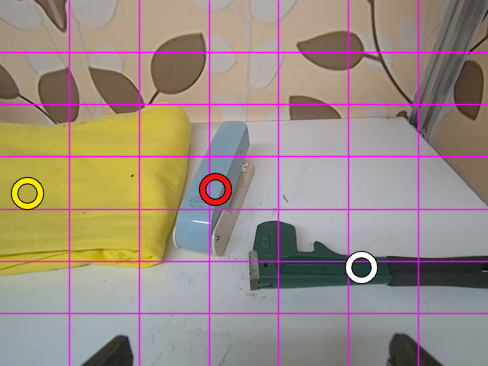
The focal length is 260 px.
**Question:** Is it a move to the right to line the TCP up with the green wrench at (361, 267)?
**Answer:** Yes

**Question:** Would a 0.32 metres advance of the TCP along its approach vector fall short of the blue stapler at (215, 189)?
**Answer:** No

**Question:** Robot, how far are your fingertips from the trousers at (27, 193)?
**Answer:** Approximately 0.324 metres

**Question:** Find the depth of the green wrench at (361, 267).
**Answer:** Approximately 0.218 metres

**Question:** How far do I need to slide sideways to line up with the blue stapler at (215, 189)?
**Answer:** Left by 0.038 metres

